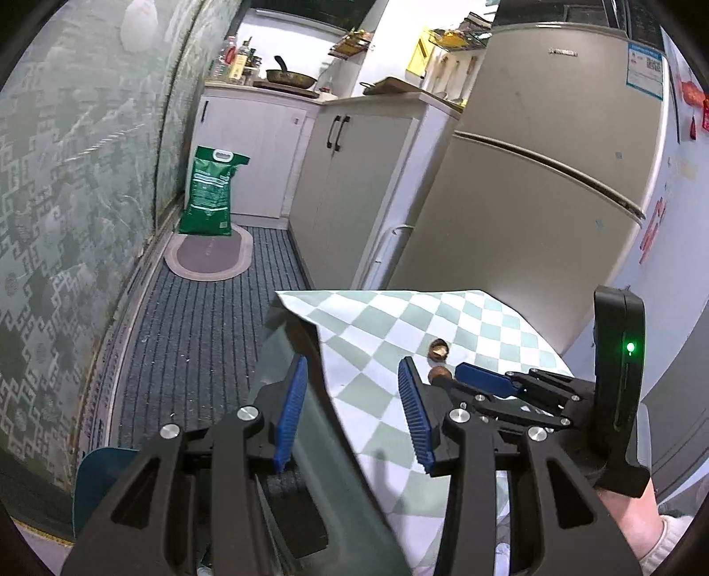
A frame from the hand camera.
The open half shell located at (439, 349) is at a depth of 22.6 centimeters.
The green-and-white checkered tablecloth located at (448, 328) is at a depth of 26.7 centimeters.
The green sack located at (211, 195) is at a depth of 108.4 centimeters.
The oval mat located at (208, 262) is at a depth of 99.3 centimeters.
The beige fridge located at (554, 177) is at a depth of 27.8 centimeters.
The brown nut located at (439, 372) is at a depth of 20.5 centimeters.
